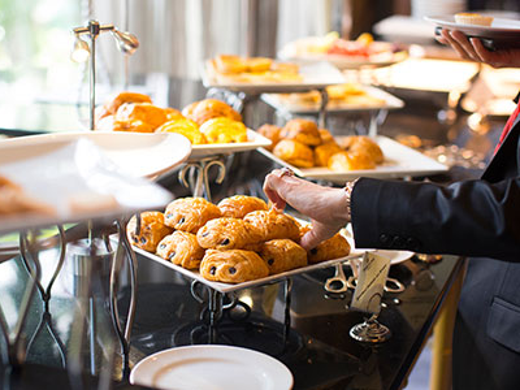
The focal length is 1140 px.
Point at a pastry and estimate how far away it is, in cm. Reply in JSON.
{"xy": [233, 267], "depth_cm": 142.7}
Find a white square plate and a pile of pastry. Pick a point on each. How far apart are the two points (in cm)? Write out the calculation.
White square plate: pixel (388, 169), depth: about 203.6 cm
Pile of pastry: pixel (229, 239), depth: about 148.5 cm
Gap in the image plane: about 31.7 cm
Depth gap = 203.6 - 148.5 = 55.1 cm
Distance = sqrt(gap in the image plane^2 + depth gap^2) = sqrt(31.7^2 + 55.1^2) = 63.6 cm
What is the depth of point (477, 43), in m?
1.743
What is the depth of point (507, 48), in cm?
173.2
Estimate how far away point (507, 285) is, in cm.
167.9
